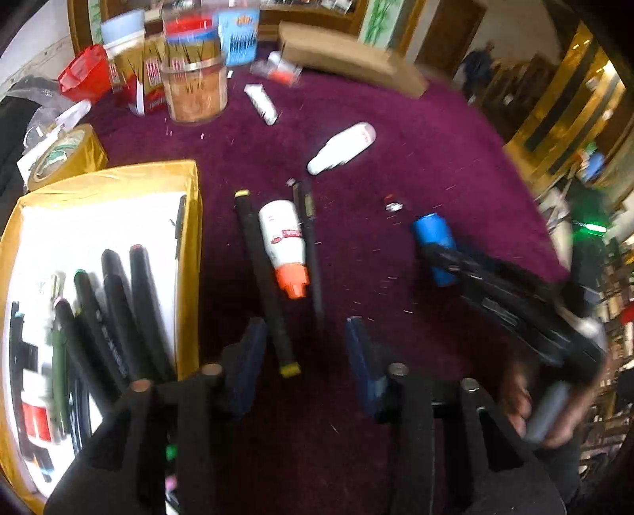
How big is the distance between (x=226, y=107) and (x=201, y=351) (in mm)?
295

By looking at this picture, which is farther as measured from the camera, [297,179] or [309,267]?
[297,179]

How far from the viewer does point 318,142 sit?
10.19 inches

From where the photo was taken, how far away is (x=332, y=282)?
184 millimetres

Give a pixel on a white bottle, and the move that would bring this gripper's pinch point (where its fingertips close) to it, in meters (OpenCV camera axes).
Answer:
(283, 242), offset (-0.015, -0.047, 0.038)

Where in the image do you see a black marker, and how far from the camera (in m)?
(264, 277), 0.165 m

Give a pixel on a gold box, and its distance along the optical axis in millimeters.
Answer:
(190,222), 148 millimeters

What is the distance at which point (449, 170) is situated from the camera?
0.29m

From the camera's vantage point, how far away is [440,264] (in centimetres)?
17.7

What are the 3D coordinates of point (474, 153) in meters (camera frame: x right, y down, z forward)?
(0.313, -0.199, 0.339)

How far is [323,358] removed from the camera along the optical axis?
6.23 inches

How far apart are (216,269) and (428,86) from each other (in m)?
0.67

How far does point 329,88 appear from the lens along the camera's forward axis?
1.107 ft

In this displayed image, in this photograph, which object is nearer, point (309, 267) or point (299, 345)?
point (299, 345)

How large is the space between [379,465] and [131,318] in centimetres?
20.3

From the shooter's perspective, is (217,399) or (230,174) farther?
(230,174)

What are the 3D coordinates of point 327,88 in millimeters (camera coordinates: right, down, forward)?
(37, -288, 335)

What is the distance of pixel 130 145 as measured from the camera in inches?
8.57

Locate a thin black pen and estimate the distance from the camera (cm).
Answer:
(309, 238), 19.0 cm

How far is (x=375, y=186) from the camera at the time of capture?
240 millimetres

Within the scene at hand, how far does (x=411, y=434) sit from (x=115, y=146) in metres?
0.37
